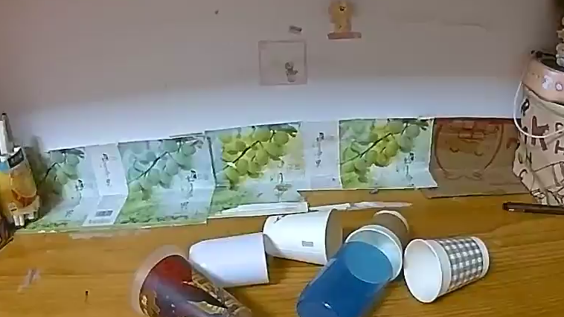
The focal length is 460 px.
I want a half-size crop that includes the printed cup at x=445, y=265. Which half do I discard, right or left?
left
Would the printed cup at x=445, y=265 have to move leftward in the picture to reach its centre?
yes
